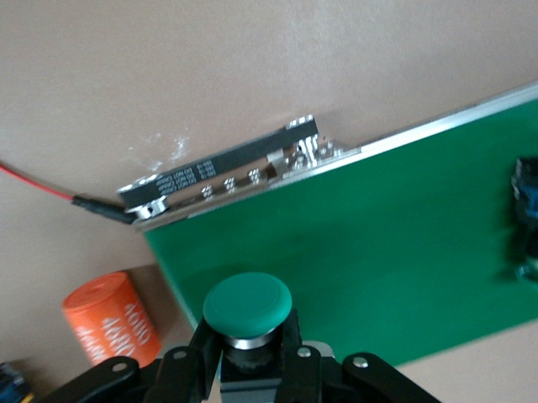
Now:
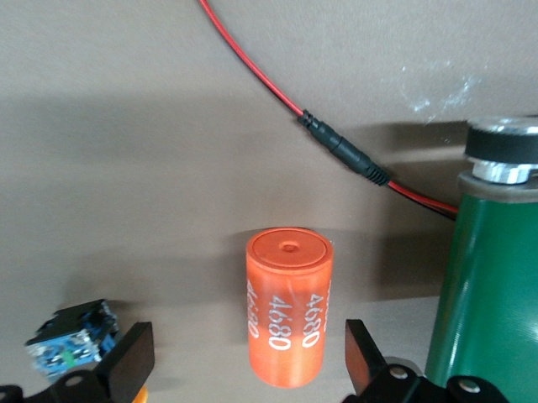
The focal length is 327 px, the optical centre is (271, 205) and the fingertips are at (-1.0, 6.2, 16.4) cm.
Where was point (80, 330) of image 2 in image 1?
out of view
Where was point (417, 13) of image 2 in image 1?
[118, 114]
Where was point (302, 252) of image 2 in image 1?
[106, 287]
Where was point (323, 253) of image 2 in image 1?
[121, 281]
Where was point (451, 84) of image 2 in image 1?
[169, 146]
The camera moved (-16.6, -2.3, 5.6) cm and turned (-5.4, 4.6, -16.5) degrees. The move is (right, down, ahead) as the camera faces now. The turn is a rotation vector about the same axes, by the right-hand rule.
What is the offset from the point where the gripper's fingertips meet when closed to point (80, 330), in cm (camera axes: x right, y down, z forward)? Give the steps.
Match in image 1: out of view, so can't triangulate
Depth ≈ 18.2 cm
Right of the camera ≈ -10.8 cm
Down from the camera ≈ 7.1 cm
From the fingertips = (right, down, depth) - fingertips = (-10.8, 7.1, 18.2) - (-1.0, 6.2, 16.4) = (-9.8, 0.9, 1.8) cm
Would closing now pinch that exact spot? no
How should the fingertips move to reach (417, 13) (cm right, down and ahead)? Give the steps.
Match in image 1: (118, 114)
Lens distortion: small
Corrected for the turn = (118, 114) rotated by (5.4, -4.6, 16.5) degrees = (118, 28)
Shift in x = 118 - 417 = -299 px
Pixels from centre = 118 - 271 = -153 px
Depth = (focal length · move right - pixels from centre · move ahead) / shift = (327 · (-16.6) - (-153) · 5.6) / (-299) = (-5428.2 - (-856.8)) / (-299) = -4571.4 / (-299) = 15.3 cm
Right of the camera = (x - centre x) · depth / focal length = (417 - 271) · 15.3 / 327 = 6.8 cm
Down from the camera = (y - centre y) · depth / focal length = (13 - 205) · 15.3 / 327 = -9.0 cm
From the fingertips = (right, down, depth) - fingertips = (6.8, -9.0, 15.3) - (-1.0, 6.2, 16.4) = (7.8, -15.2, -1.1) cm
Would closing now pinch that exact spot? no
